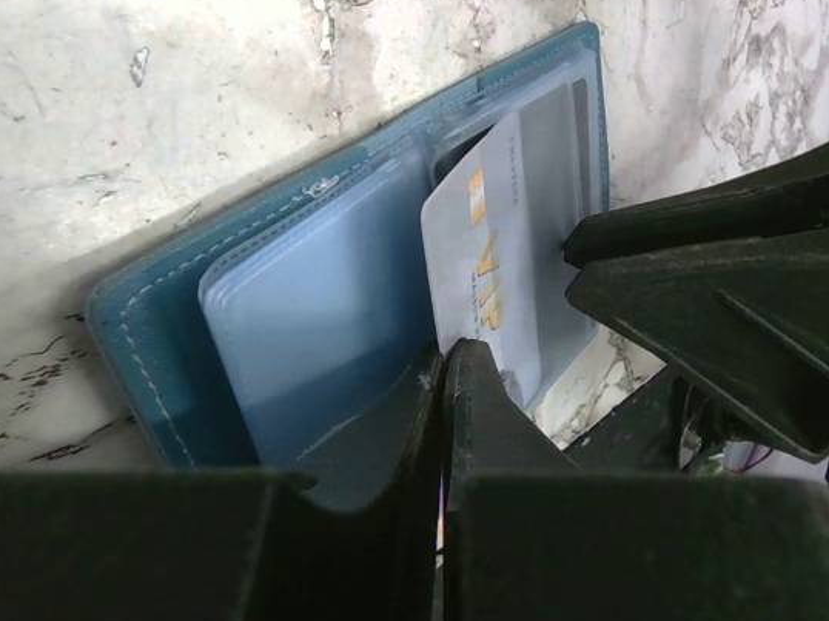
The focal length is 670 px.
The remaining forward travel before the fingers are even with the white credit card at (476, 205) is 28 millimeters.
